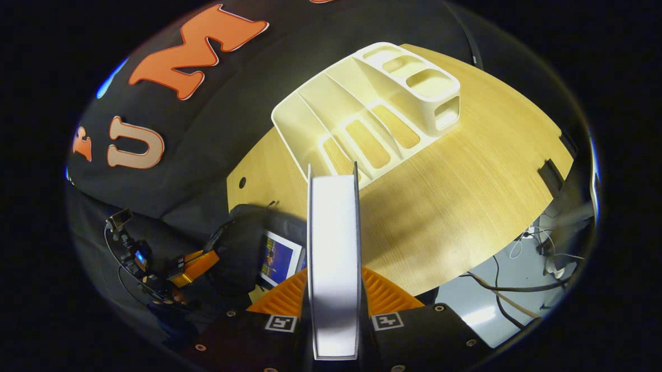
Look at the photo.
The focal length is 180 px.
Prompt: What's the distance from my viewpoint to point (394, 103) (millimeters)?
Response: 376 mm.

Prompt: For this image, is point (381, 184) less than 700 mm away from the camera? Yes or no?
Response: Yes.

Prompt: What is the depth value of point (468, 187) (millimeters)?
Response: 273 mm.

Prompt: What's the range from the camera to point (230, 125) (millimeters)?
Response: 539 mm.

